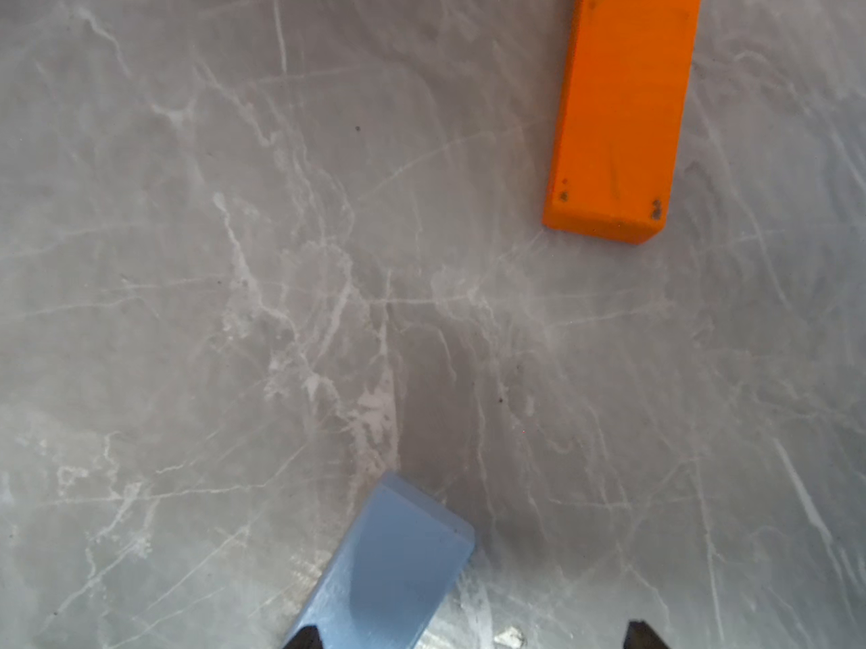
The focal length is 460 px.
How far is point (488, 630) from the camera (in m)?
0.13
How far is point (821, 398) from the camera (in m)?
0.13
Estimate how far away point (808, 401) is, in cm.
12.7
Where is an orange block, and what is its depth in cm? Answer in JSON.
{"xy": [632, 34], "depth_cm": 10.8}
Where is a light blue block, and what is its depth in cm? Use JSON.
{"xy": [397, 563], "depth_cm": 11.1}
